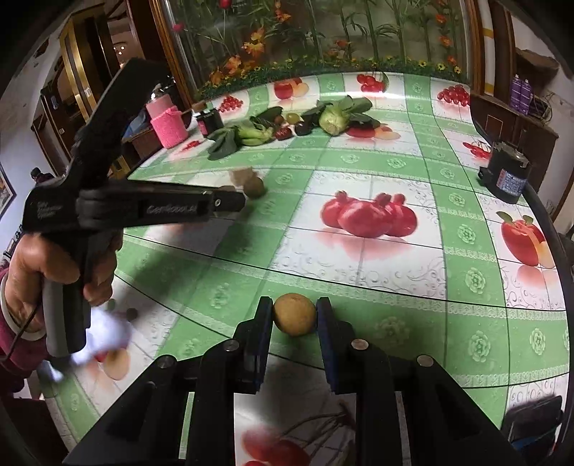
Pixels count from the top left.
Is the spot at pixel <416, 274> nearer to the point the photo was taken from than the spot at pixel <344, 85>? Return a boolean.
Answer: True
Please give distance of the spot at pixel <138, 258> from the spot at pixel <344, 85>. Answer in centimetres.
Answer: It's about 50.6 centimeters.
For this image, is the spot at pixel <268, 90> less than 24 centimeters away from the camera? Return a boolean.
Answer: False
So how far away from us is the spot at pixel <381, 180> in this picture in centimetres?
Answer: I'd say 21.8 centimeters.
